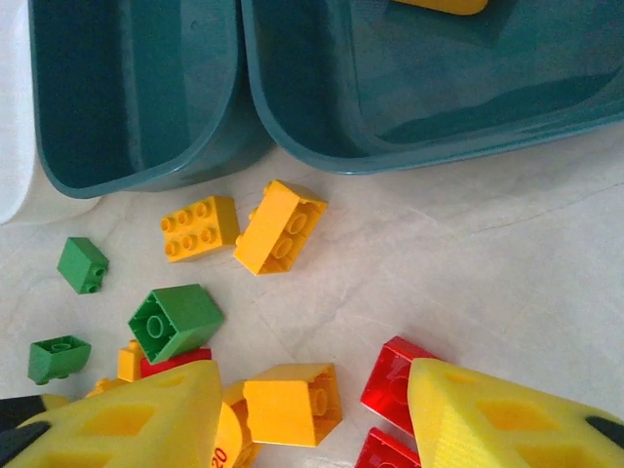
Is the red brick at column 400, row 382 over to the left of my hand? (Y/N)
N
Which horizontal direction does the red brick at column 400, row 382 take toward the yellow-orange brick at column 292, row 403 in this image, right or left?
left
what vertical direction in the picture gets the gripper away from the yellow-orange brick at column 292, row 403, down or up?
up
